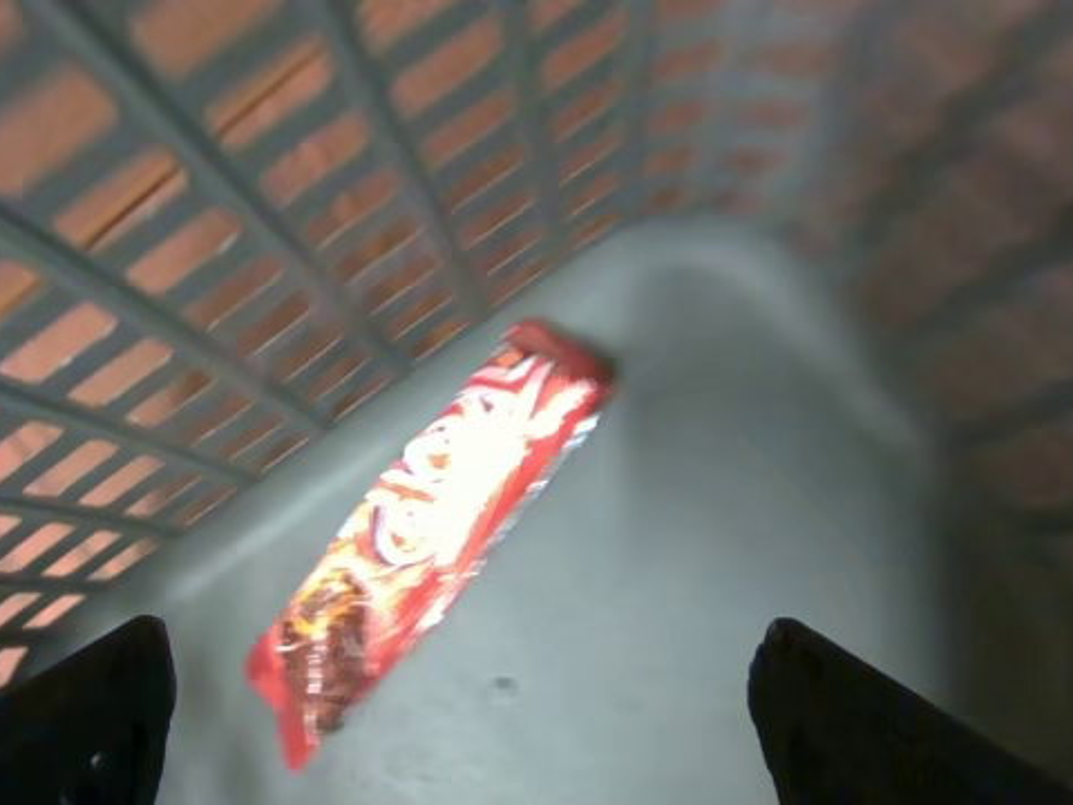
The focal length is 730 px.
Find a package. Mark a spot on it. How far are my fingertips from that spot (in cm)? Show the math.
Where the fingertips would meet: pixel (447, 661), depth: about 9.5 cm
Package: pixel (443, 502), depth: about 25.7 cm
Forward = object depth - fingertip depth = 25.7 - 9.5 = 16.2 cm
Right of the fingertips: about -0.3 cm
Down from the fingertips: about 0.1 cm
Distance = sqrt(forward^2 + right^2 + down^2) = sqrt(16.2^2 + (-0.3)^2 + 0.1^2) = 16.2 cm
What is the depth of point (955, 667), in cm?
23.4
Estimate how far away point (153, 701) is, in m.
0.097
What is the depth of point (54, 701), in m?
0.074
